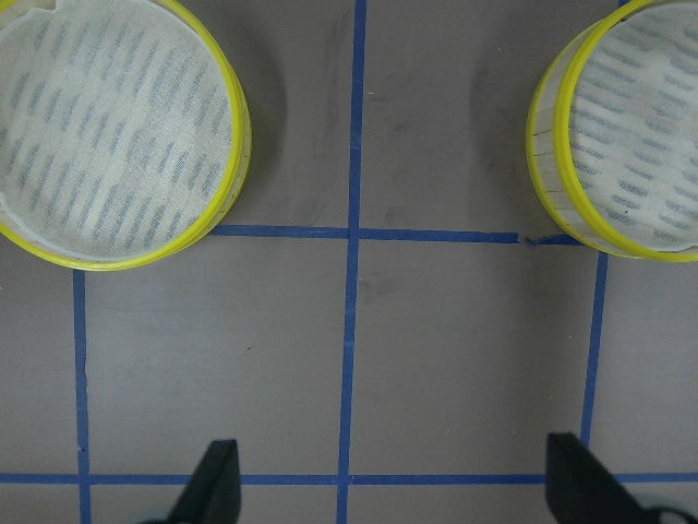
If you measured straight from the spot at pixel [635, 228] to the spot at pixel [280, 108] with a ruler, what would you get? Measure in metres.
0.330 m
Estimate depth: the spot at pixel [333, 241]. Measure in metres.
0.457 m
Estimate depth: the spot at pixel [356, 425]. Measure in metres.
0.479 m
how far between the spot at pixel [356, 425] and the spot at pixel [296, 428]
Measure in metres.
0.057 m
